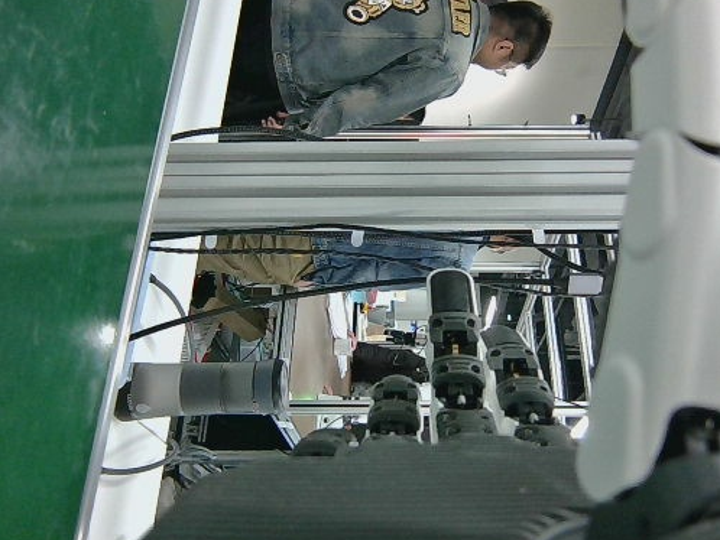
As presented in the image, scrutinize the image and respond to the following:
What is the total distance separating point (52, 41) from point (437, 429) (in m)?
0.169

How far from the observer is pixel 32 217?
20.5 centimetres

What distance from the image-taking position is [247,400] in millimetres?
912

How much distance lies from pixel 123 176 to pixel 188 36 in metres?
0.126

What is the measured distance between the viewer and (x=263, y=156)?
48.1 centimetres

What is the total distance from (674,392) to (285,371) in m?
0.915

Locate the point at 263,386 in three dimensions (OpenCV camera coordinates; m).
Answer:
(-0.128, 0.156, 0.909)

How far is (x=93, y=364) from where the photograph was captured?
0.250 metres

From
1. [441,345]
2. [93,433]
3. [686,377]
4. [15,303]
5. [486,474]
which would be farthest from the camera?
[93,433]

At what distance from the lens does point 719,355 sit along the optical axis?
0.065 meters

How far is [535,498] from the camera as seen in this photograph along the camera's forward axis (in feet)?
0.273

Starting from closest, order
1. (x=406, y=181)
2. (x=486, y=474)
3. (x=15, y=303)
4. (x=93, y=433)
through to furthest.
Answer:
1. (x=486, y=474)
2. (x=15, y=303)
3. (x=93, y=433)
4. (x=406, y=181)

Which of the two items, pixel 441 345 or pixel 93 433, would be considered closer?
pixel 441 345

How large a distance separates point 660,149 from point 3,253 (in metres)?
0.177

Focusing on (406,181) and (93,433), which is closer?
(93,433)

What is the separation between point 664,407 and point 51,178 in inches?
7.93

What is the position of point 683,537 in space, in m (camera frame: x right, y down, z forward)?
(0.031, 0.025, 0.062)

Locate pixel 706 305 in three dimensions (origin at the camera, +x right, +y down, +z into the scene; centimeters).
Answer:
(3.5, 0.4, 6.5)

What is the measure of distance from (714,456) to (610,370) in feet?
0.043

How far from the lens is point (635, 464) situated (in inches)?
2.67

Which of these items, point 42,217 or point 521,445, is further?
point 42,217

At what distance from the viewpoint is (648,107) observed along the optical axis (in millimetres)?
75

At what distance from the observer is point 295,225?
0.472 metres
